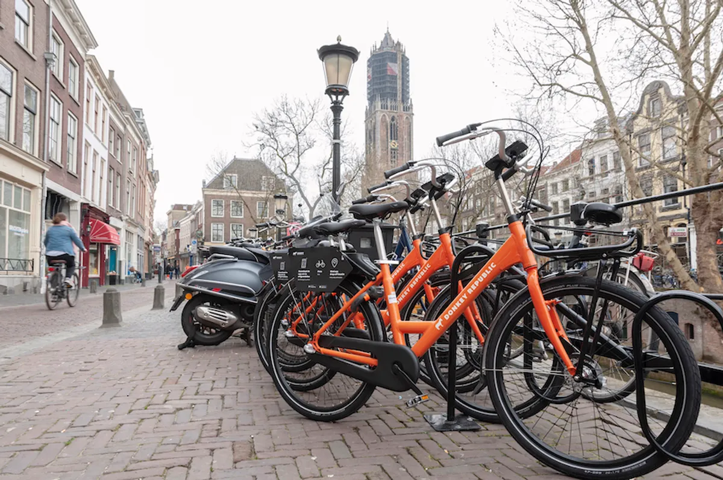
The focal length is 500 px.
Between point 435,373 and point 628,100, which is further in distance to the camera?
point 628,100

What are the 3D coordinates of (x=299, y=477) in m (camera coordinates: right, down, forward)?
(-0.29, 1.11, 2.34)

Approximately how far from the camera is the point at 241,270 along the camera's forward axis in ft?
18.7

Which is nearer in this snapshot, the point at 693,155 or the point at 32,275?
the point at 693,155

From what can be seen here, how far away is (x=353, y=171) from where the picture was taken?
31391 millimetres

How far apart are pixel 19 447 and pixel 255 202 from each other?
61385 millimetres

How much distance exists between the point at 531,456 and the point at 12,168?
1797 cm

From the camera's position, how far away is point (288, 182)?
3189cm

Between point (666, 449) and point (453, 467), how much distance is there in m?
0.93

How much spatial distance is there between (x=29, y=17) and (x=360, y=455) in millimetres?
20161

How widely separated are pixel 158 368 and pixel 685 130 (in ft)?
37.1

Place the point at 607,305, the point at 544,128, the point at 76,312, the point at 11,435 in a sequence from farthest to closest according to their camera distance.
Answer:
the point at 544,128
the point at 76,312
the point at 11,435
the point at 607,305

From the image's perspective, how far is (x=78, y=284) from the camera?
11750 mm

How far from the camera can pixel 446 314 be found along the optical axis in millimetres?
2836

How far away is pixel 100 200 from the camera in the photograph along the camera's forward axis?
91.4ft

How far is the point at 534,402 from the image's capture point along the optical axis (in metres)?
2.69

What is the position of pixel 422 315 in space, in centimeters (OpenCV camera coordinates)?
(42, 53, 353)

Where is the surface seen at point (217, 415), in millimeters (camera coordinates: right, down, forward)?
(-946, 1150, 3307)

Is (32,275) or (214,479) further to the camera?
(32,275)

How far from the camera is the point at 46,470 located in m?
2.43

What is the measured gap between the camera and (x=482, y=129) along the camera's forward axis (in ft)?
8.71

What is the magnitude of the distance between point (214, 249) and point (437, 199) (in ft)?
11.4

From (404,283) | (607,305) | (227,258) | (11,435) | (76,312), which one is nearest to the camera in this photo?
(607,305)
